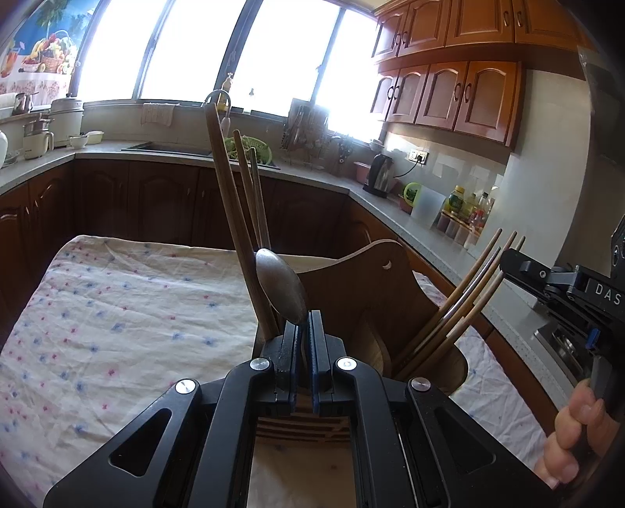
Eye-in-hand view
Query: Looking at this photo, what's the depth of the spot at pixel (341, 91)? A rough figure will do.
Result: 1503 millimeters
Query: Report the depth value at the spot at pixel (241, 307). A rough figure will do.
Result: 312 millimeters
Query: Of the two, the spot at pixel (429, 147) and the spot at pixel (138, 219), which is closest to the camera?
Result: the spot at pixel (138, 219)
